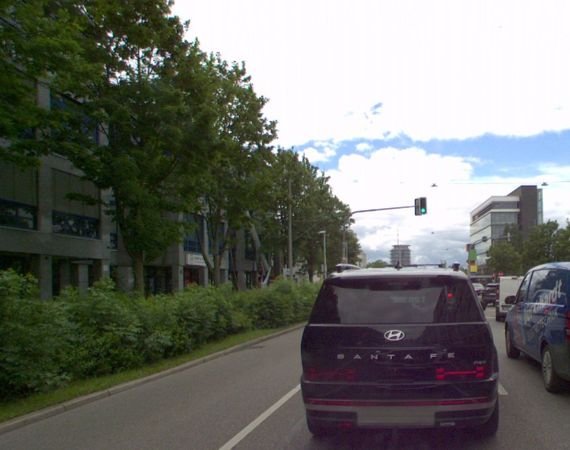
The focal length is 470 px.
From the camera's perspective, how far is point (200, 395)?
24.5 ft

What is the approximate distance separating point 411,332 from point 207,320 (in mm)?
9607

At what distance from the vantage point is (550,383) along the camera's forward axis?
5.57m

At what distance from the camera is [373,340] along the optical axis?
3755 millimetres

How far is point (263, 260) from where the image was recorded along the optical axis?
44130 millimetres

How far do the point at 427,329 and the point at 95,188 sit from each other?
2155 centimetres

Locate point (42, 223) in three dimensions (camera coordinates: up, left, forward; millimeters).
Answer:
(-106, 9416, 23047)

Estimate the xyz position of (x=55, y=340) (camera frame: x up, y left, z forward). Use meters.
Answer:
(-1.76, 3.23, 8.06)

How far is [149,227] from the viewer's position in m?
20.3

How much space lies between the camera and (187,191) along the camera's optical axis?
24237mm

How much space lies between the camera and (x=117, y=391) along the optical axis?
8.30 m

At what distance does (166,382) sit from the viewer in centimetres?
892

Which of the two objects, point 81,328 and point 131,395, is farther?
point 81,328

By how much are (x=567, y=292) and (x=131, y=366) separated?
8116 millimetres

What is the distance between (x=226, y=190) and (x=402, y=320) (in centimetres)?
2440

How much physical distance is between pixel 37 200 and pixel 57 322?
51.2ft

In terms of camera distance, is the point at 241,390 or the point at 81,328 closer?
the point at 241,390

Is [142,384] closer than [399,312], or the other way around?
[399,312]

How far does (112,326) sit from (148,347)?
94 cm

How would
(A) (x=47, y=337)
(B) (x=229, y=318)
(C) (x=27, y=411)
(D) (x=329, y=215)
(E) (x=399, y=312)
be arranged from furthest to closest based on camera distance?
1. (D) (x=329, y=215)
2. (B) (x=229, y=318)
3. (A) (x=47, y=337)
4. (C) (x=27, y=411)
5. (E) (x=399, y=312)

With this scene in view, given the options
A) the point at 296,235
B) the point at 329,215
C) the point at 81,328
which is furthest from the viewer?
the point at 329,215

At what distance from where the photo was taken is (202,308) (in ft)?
43.0

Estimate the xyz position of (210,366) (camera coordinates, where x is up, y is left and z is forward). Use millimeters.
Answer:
(-2973, 1452, 10527)
